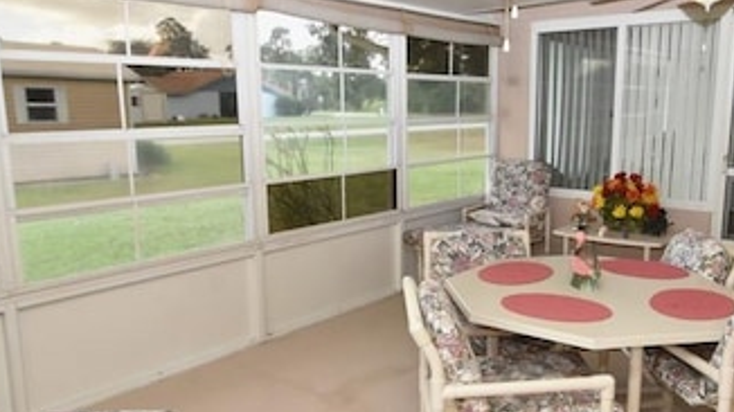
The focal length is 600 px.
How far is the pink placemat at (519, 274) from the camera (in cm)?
288.4
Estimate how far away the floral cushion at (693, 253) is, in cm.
299.7
